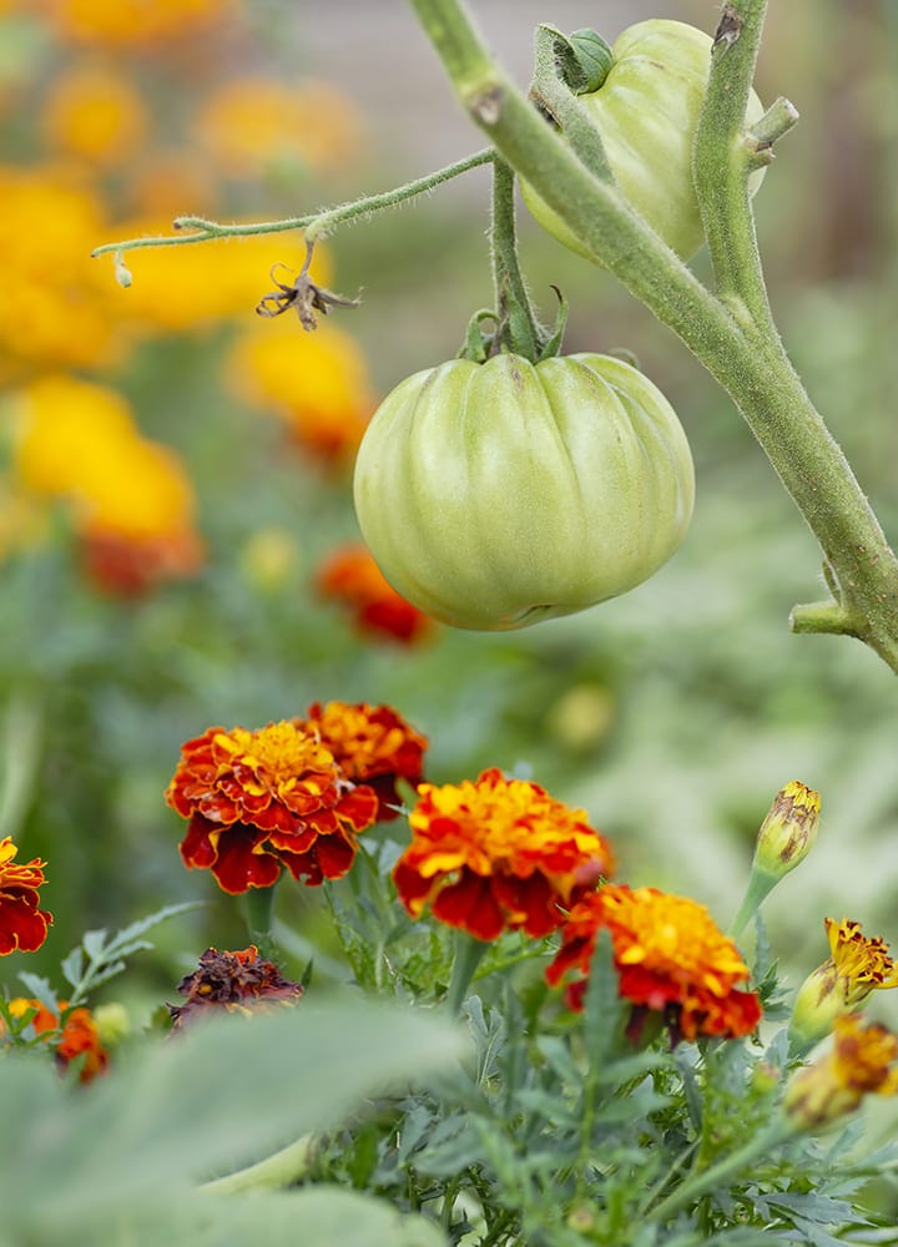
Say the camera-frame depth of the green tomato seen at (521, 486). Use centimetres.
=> 49.4
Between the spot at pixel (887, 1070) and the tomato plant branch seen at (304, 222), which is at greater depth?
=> tomato plant branch seen at (304, 222)
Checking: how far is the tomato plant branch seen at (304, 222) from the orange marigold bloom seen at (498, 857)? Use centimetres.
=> 14.9
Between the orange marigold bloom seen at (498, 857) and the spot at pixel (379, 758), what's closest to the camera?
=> orange marigold bloom seen at (498, 857)
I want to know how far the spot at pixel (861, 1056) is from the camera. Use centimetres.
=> 42.2
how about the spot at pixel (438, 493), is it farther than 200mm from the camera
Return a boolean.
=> True
